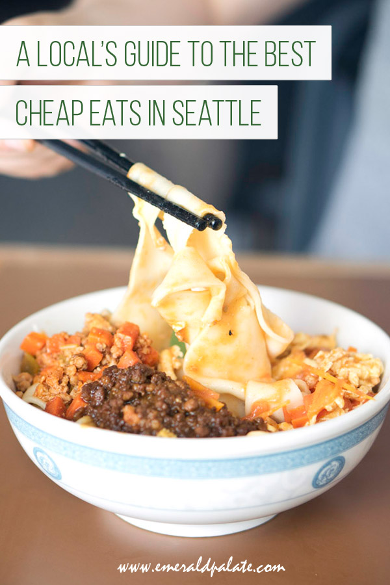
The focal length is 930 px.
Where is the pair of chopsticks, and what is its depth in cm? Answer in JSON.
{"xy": [118, 177], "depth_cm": 47.4}
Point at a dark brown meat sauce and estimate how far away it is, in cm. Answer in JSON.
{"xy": [156, 406], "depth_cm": 41.5}
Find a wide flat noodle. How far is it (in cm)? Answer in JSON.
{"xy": [201, 294], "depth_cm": 47.0}
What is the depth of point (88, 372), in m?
0.485
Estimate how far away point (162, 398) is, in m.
0.421
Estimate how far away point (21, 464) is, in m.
0.494
